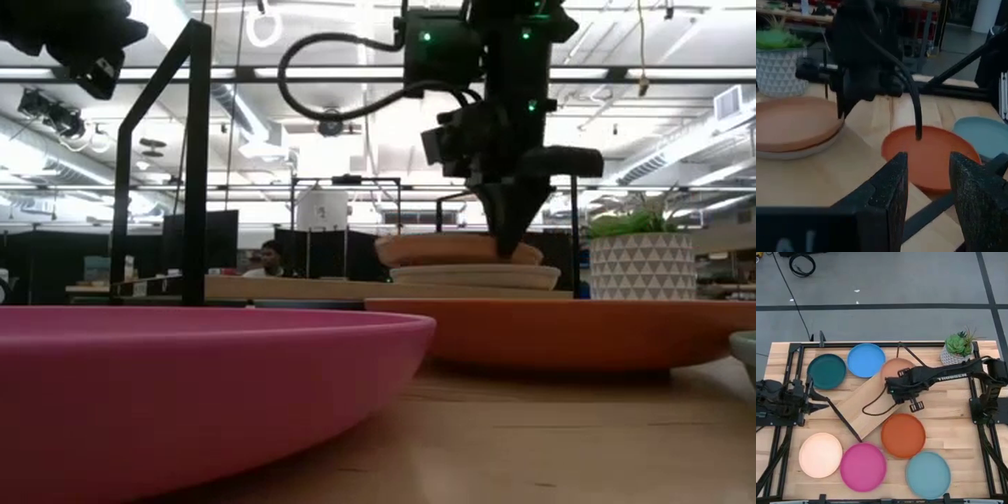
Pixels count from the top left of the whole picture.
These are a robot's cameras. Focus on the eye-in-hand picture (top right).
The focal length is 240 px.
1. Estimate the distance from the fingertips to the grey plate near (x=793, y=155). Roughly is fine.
33 centimeters
